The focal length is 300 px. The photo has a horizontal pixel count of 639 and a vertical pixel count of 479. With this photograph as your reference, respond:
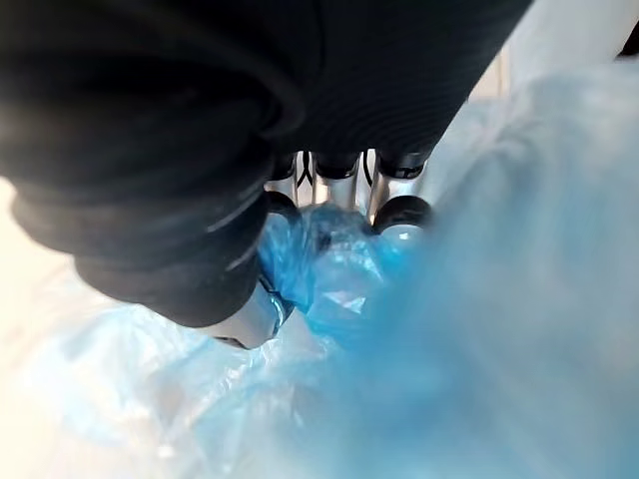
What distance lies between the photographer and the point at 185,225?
0.07m

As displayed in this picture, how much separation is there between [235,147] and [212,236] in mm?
22

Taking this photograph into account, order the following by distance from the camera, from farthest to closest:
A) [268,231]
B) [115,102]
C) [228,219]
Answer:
[268,231] > [228,219] > [115,102]

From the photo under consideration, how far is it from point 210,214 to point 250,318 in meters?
0.06

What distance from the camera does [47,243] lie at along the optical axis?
0.217ft

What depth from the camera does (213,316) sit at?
0.10 meters

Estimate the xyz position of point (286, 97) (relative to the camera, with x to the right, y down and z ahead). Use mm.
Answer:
(-6, -35, 69)

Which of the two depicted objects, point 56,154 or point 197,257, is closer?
point 56,154

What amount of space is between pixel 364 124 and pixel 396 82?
0.052 feet

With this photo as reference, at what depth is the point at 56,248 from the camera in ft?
0.22

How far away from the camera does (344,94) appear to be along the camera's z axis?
74 mm

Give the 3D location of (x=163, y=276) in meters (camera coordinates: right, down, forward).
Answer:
(-0.040, 0.007, 0.082)

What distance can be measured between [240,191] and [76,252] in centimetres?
4.1

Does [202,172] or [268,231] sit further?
[268,231]

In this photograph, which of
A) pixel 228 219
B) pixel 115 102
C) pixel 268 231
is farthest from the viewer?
pixel 268 231

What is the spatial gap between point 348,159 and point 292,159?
22mm

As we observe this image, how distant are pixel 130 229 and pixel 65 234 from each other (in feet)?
0.05

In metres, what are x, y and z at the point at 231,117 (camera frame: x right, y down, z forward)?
(-0.016, -0.027, 0.061)

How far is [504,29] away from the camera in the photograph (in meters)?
0.06

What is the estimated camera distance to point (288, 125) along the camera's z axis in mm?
79

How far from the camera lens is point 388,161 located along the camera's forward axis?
0.380 feet

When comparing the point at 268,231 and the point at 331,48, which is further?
the point at 268,231

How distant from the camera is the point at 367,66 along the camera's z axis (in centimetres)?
6.7
